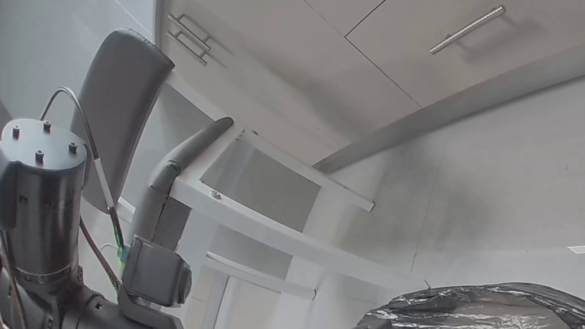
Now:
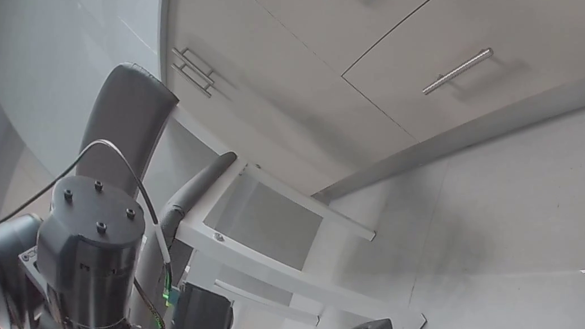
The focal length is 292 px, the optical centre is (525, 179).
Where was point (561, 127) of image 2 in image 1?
[568, 93]
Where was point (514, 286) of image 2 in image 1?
[521, 249]
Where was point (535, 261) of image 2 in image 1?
[543, 223]
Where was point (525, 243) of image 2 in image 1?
[532, 206]
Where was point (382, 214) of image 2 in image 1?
[381, 184]
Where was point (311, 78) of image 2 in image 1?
[313, 39]
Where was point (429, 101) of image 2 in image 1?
[436, 63]
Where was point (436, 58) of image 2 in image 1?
[445, 17]
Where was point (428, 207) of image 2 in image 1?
[430, 174]
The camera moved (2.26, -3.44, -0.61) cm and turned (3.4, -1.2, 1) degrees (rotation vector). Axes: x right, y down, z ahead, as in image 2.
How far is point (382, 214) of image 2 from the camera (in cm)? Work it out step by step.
Match in image 1: (381, 184)
Lens distortion: too large to triangulate
Depth: about 79.7 cm
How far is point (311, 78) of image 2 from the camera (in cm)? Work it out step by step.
Match in image 1: (313, 39)
Lens distortion: too large to triangulate
Depth: about 50.3 cm
